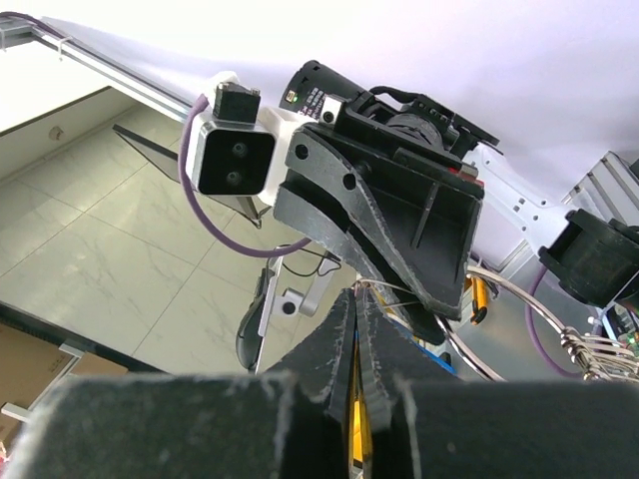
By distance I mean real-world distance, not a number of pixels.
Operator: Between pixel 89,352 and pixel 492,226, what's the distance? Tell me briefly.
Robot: roughly 2.29 m
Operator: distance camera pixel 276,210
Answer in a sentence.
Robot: I'd estimate 0.25 m.
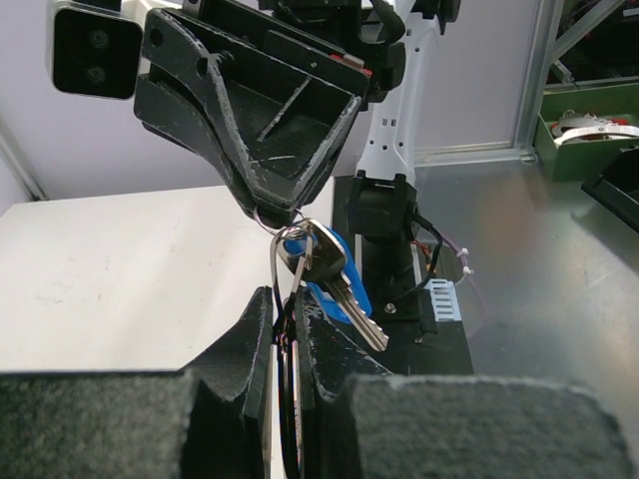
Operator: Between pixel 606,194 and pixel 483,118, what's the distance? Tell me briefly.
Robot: roughly 0.24 m
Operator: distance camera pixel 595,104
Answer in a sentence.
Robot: I'd estimate 0.78 m.
